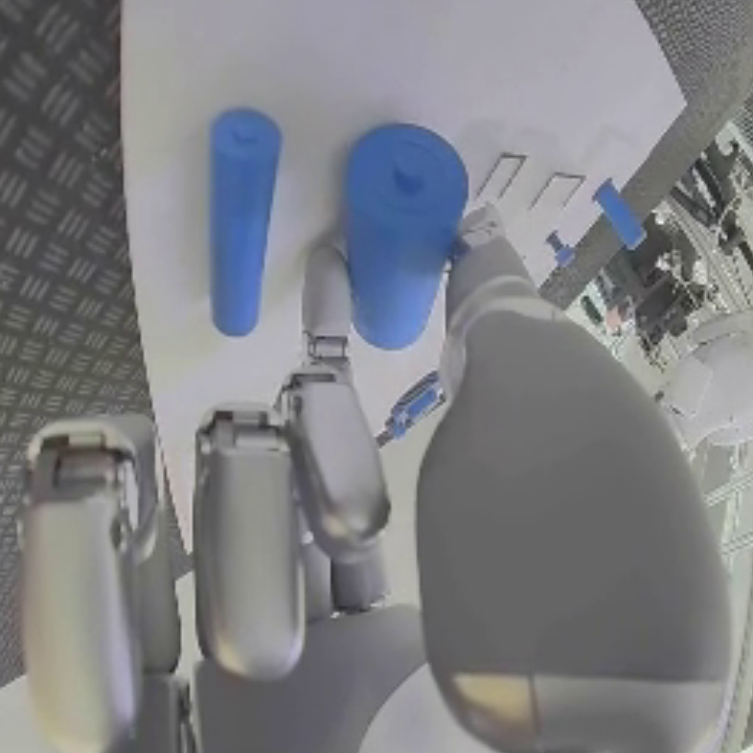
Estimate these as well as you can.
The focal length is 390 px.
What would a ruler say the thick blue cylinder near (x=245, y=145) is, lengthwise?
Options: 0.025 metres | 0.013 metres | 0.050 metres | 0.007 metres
0.050 metres

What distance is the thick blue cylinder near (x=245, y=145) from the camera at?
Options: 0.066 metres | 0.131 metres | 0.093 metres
0.066 metres

